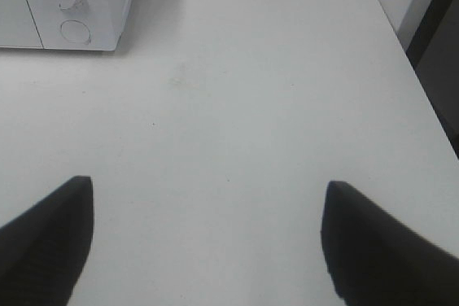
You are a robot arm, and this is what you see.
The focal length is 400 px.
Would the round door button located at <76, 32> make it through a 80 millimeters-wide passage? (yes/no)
Yes
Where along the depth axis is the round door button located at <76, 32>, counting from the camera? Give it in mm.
~502 millimeters
